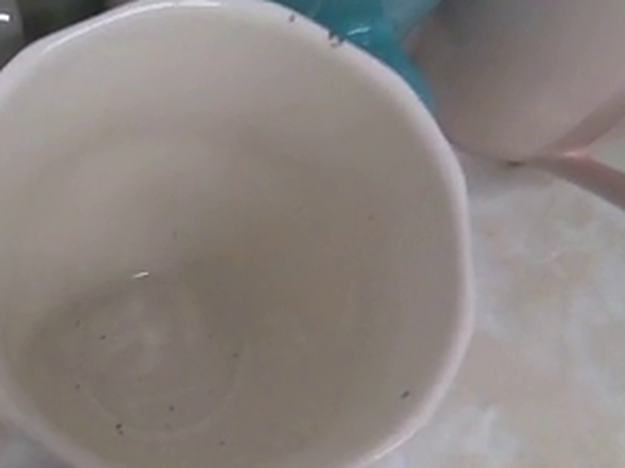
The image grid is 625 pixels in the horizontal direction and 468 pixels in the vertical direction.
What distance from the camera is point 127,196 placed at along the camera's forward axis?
18.3cm

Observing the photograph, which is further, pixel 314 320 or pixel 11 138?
pixel 314 320

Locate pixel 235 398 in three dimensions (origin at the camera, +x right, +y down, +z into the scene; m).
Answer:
(-0.021, 0.044, 0.227)

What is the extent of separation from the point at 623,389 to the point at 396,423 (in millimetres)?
155

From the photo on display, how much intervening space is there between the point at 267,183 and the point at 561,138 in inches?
3.81

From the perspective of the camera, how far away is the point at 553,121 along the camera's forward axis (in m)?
0.23

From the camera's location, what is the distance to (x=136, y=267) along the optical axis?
0.733ft

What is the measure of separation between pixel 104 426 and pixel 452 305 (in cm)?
11.7

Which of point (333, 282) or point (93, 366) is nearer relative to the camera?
point (333, 282)

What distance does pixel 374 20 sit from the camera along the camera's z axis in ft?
0.58

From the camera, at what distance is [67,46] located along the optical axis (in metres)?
0.13

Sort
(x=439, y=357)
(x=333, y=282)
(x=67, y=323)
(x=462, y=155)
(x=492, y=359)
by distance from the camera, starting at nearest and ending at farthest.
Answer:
(x=439, y=357) → (x=333, y=282) → (x=67, y=323) → (x=492, y=359) → (x=462, y=155)

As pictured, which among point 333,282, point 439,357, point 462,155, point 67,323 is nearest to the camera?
point 439,357

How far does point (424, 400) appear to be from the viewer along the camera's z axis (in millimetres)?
127

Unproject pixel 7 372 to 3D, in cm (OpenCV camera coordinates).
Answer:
(-4.5, 2.1, 12.0)

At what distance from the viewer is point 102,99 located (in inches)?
5.80

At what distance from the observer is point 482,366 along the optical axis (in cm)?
25.2

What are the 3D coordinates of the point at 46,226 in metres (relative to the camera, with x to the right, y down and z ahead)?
(-0.054, -0.002, 0.165)

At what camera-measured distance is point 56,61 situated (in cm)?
13.3

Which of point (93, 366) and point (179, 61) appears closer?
point (179, 61)

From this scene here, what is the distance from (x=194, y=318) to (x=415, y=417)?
0.12 meters

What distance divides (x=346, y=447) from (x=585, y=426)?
0.476 ft

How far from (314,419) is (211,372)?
0.265 ft
